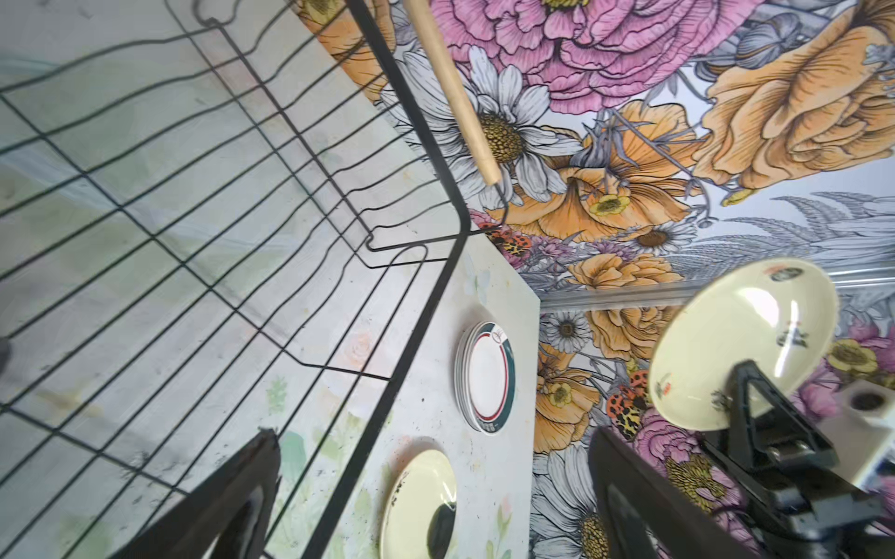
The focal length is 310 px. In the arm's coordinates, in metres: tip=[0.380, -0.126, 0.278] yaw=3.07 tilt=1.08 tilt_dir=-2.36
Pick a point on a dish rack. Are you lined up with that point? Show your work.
Dish rack: at (234, 235)
Spot straight below the gripper: (176, 396)
Offset right in the picture ≈ 0.020 m
Offset up in the picture ≈ 0.134 m
Picture right, in the arm's axes = (cos(yaw), sin(yaw)) = (cos(3.07), sin(3.07)) = (-0.997, 0.072)
Picture up, in the arm's axes = (-sin(yaw), cos(yaw)) = (-0.072, -0.997)
Move = offset right * picture right + offset up * picture up = 0.020 * (-0.997, 0.072) + 0.134 * (-0.072, -0.997) = (-0.030, -0.132) m
Target = tip + move = (0.380, -0.126) + (-0.030, -0.132) = (0.350, -0.258) m
Distance to move = sqrt((-0.030)^2 + (-0.132)^2) = 0.135 m
Lined up (within 0.02 m)? 0.135 >= 0.02, so no
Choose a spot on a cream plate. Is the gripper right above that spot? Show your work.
Cream plate: at (762, 315)
Spot straight below the gripper: (176, 396)
Offset right in the picture ≈ 0.280 m
Offset up in the picture ≈ 0.055 m
Picture right, in the arm's axes = (cos(yaw), sin(yaw)) = (cos(3.07), sin(3.07)) = (-0.997, 0.072)
Picture up, in the arm's axes = (-sin(yaw), cos(yaw)) = (-0.072, -0.997)
Move = offset right * picture right + offset up * picture up = 0.280 * (-0.997, 0.072) + 0.055 * (-0.072, -0.997) = (-0.283, -0.035) m
Target = tip + move = (0.380, -0.126) + (-0.283, -0.035) = (0.097, -0.161) m
Distance to move = sqrt((-0.283)^2 + (-0.035)^2) = 0.285 m
Lined up (within 0.02 m)? 0.285 >= 0.02, so no
